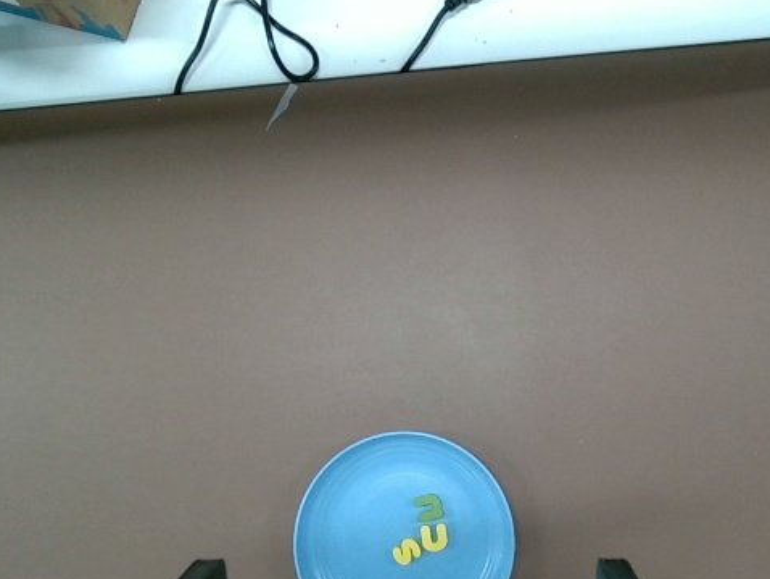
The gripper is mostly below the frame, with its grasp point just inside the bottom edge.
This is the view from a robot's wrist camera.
Which way, and how far, should the hand shift sideways to be centered on the blue plate located at <403, 531> in inches? Format: JSON Count left as positive.
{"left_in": 1.4}
Along the viewing direction, how far away is the blue plate located at <403, 531> in inches? Format: JSON
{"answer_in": 22.7}
